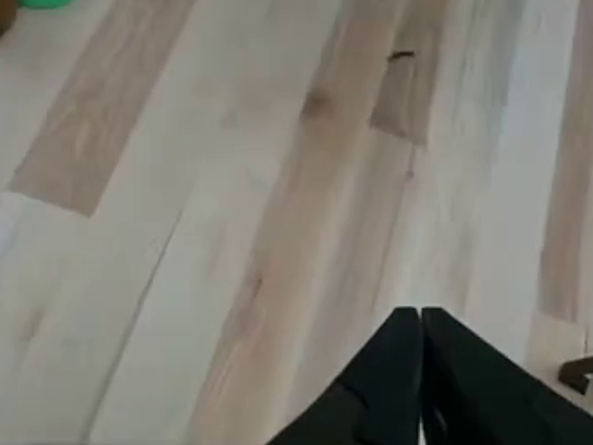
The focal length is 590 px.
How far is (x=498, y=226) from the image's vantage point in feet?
1.20

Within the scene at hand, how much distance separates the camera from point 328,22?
0.40 metres

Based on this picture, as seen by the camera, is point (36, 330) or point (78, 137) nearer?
point (36, 330)

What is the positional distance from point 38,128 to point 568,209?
1.086ft

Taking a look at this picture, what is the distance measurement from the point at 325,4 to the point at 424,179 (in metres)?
0.14

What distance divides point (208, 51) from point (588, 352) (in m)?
0.30

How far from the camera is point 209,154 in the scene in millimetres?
356

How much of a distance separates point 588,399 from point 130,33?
1.122ft

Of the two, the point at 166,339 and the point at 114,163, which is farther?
the point at 114,163

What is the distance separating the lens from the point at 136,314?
1.047 feet

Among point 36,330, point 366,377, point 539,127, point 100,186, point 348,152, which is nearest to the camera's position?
point 366,377

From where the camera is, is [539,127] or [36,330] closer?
[36,330]

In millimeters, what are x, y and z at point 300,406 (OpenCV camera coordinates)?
(3, 98, 313)

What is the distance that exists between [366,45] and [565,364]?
0.799 ft

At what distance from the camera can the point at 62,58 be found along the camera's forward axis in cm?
36.4

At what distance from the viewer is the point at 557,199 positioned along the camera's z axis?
1.246 feet

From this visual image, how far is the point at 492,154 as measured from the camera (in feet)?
1.26

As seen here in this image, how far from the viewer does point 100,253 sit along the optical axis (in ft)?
1.07

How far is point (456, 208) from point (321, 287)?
10.4cm

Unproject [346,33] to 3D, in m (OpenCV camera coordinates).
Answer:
(0.036, -0.129, 0.400)

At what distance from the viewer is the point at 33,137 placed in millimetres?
345

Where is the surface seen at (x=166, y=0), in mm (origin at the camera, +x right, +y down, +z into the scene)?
(-81, -142, 388)

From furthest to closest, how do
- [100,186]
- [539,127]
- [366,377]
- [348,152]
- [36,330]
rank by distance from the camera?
[539,127] > [348,152] > [100,186] > [36,330] > [366,377]
